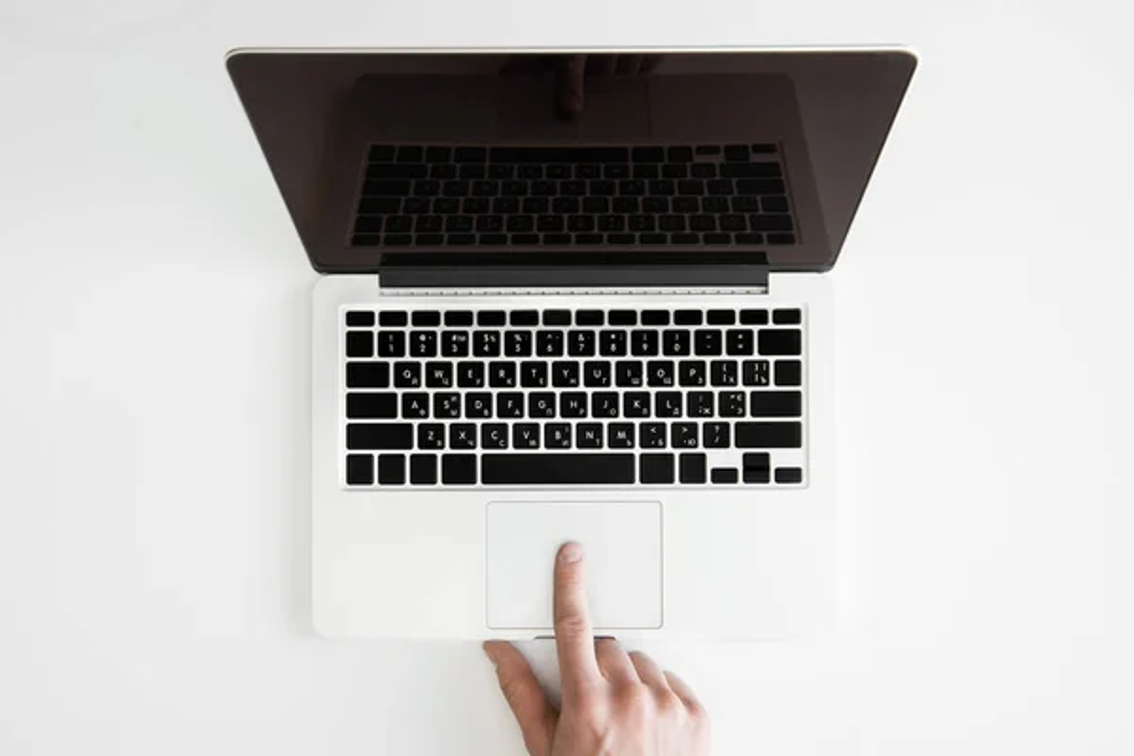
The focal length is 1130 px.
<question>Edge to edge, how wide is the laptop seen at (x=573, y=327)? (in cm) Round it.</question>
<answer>Best guess: 31cm.</answer>
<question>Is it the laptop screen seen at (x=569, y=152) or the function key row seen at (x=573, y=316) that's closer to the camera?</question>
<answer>Should be the laptop screen.</answer>
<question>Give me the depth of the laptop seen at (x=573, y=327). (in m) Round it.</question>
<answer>It's 0.68m away.</answer>
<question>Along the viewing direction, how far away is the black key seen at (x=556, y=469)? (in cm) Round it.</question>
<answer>Close to 68cm.</answer>
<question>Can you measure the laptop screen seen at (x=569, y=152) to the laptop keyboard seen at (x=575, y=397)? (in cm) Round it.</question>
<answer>~17cm</answer>
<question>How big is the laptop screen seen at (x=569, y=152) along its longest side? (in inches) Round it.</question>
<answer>Best guess, 12in.</answer>
